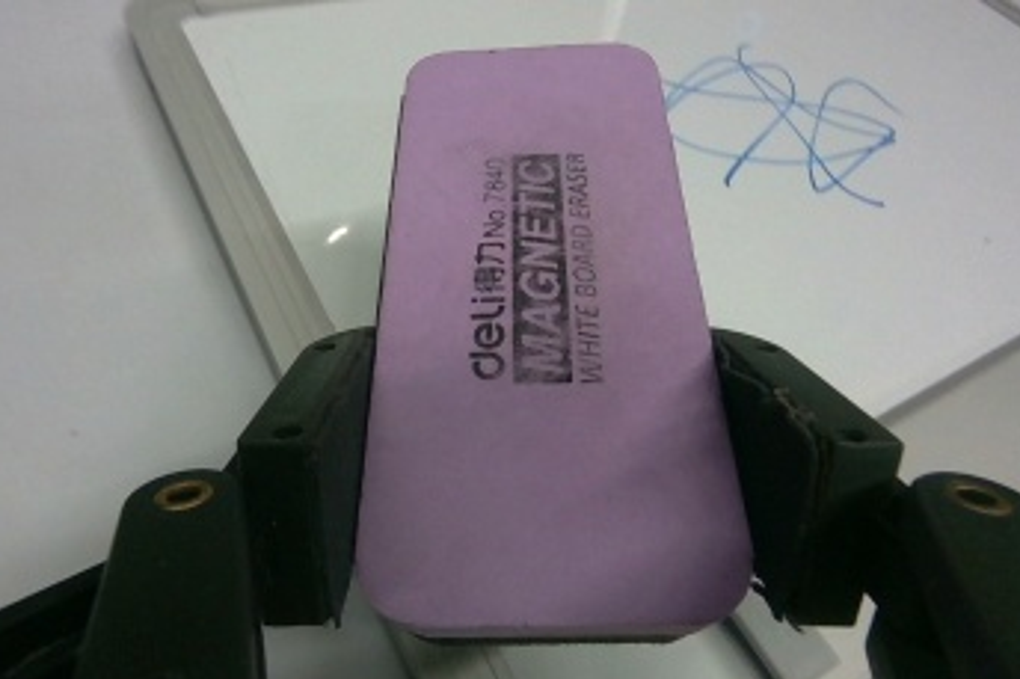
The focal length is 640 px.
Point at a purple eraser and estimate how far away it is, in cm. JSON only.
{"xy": [552, 526], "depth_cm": 7.9}
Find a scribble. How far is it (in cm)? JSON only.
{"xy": [819, 137], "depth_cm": 25.5}
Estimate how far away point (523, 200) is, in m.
0.101
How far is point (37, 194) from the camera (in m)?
0.186
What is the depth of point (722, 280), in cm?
20.1
